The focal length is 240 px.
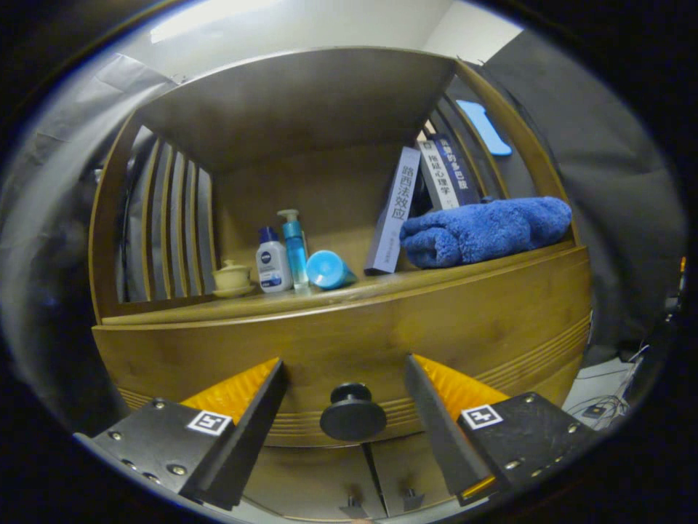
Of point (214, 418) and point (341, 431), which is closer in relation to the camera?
point (214, 418)

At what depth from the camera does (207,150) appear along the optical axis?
0.483m

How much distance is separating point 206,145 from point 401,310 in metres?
0.633

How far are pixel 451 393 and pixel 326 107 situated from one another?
0.612 meters

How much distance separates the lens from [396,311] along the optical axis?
0.164 m

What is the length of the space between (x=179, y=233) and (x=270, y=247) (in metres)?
0.206

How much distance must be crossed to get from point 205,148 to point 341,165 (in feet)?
1.256

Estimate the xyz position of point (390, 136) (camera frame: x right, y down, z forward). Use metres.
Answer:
(0.120, -0.421, 0.600)

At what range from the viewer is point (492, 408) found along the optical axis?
6.5 cm

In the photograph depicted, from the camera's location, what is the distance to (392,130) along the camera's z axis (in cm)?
57.0

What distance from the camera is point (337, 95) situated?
40.4 cm

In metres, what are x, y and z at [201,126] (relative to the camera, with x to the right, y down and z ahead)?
(-0.337, -0.367, 0.385)

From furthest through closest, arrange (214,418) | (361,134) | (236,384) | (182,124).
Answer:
(361,134)
(182,124)
(236,384)
(214,418)

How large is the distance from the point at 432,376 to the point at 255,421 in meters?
0.098

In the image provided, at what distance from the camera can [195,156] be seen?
48.0cm

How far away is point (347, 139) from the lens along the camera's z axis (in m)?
0.599

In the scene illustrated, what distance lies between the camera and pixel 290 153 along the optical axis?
61.3cm

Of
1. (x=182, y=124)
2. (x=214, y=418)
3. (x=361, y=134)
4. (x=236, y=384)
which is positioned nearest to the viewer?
(x=214, y=418)

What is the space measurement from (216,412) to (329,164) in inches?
26.51

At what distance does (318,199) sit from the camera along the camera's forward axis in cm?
61.2

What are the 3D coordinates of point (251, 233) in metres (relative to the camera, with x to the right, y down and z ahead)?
(-0.259, -0.089, 0.593)

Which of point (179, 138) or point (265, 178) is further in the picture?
point (265, 178)

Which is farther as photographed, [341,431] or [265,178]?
[265,178]
